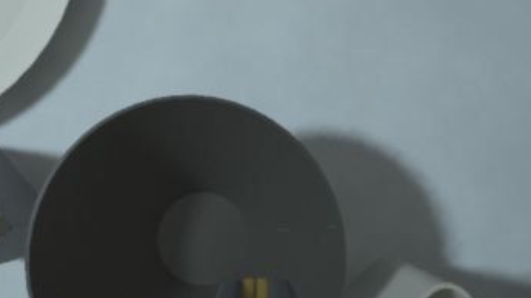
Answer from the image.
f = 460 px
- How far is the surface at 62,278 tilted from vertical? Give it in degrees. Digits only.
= 33
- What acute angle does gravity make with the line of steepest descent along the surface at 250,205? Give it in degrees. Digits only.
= 34
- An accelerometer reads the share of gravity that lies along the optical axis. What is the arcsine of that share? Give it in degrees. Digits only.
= 84
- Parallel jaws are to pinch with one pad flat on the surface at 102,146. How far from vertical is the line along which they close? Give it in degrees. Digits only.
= 58
